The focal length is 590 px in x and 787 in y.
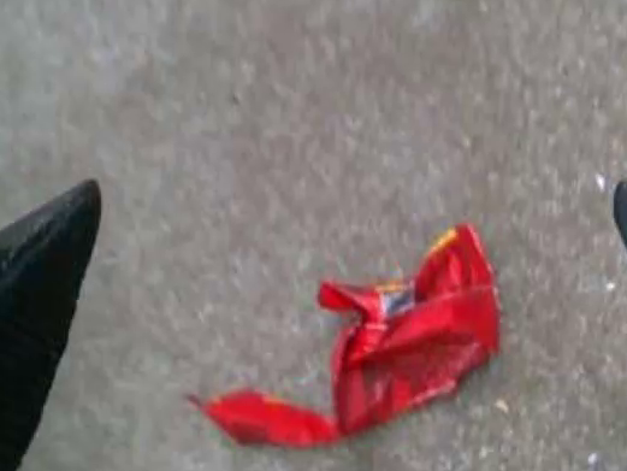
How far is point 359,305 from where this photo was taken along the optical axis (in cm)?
21.3

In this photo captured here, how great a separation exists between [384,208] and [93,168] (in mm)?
123

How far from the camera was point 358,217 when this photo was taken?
0.750ft

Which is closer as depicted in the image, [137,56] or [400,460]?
[400,460]

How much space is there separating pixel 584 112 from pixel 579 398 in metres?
0.086

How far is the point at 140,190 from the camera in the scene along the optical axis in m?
0.241

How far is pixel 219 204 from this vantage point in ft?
0.774

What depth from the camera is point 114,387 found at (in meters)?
0.219

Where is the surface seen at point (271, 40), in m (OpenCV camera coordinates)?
(-0.019, -0.065, 0.256)

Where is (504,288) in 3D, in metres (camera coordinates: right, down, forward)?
(0.070, 0.014, 0.216)

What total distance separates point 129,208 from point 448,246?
12.8 centimetres

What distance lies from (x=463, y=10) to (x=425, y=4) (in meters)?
0.017

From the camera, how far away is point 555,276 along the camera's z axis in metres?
0.215

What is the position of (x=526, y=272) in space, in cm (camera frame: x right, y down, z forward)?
(7.8, 1.0, 21.6)

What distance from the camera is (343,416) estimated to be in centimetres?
20.7

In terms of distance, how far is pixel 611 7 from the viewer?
0.249m

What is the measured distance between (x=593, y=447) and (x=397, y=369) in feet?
0.221

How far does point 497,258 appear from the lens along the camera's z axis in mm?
219

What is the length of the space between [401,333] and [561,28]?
0.411ft
